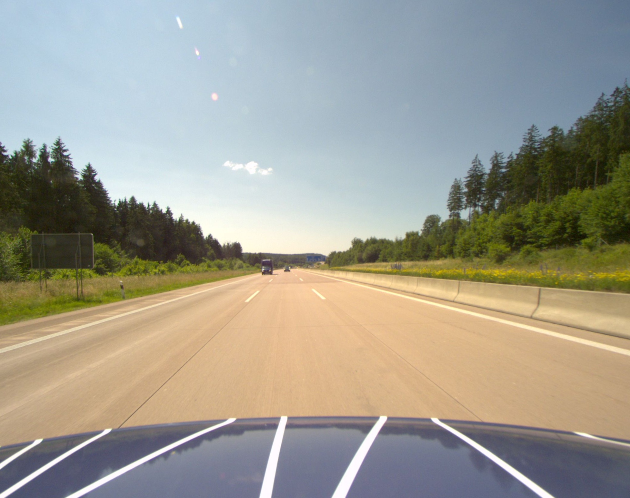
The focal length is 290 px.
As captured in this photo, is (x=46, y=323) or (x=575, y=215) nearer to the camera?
(x=46, y=323)

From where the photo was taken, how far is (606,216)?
3886 centimetres

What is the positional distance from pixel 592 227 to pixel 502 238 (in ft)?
44.1

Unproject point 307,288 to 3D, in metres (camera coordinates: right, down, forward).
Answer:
(-0.67, 2.90, 21.13)

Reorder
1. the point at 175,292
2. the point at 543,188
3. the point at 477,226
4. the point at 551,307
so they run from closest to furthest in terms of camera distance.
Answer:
the point at 551,307, the point at 175,292, the point at 477,226, the point at 543,188

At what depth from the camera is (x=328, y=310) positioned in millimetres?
10529

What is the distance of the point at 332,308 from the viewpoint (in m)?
11.1

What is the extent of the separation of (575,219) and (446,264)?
795 inches

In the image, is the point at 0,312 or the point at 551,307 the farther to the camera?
the point at 0,312

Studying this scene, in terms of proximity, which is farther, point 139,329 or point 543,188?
point 543,188

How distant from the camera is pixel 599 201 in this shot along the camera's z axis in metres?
41.4

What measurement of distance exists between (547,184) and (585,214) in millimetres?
49583

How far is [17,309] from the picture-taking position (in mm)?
10602

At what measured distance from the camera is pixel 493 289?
975cm

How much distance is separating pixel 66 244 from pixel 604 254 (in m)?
46.2

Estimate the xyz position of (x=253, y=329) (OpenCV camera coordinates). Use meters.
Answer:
(-1.70, 2.16, 7.58)

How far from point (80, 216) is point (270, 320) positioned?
7246 cm

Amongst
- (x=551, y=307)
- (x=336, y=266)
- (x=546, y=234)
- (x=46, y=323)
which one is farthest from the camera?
(x=546, y=234)

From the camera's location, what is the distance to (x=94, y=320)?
29.6 feet

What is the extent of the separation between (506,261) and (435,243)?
1492 inches

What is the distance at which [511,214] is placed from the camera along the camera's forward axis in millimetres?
57499

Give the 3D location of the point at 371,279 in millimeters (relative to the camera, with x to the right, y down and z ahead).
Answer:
(4120, 2421, 23042)

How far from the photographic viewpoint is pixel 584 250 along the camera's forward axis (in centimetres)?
3835
